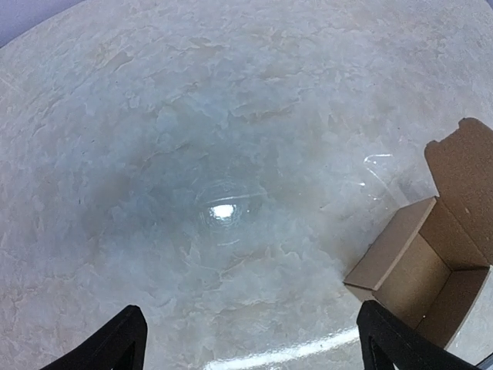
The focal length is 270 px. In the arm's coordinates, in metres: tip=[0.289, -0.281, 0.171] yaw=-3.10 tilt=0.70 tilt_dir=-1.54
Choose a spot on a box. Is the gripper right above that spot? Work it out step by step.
Box: at (425, 269)
Where the gripper would land: (249, 279)
Gap right in the picture ≈ 0.194 m
Gap up in the picture ≈ -0.008 m (measured in the arm's xy plane; from this camera angle, the point appears above the landing spot)
Picture right, in the arm's axes = (cos(yaw), sin(yaw)) = (cos(-3.10), sin(-3.10)) = (-0.999, -0.042)
Picture up, in the arm's axes = (-sin(yaw), cos(yaw)) = (0.042, -0.999)
Move = gap right × picture right + gap up × picture up = 0.194 × (-0.999, -0.042) + (-0.008) × (0.042, -0.999) = (-0.194, 0.000) m
New position = tip + move = (0.289, -0.281) + (-0.194, 0.000) = (0.095, -0.281) m
Length of the move = √((-0.194)² + 0.000²) = 0.194 m
Lined up (within 0.02 m)? 0.194 ≥ 0.02, so no
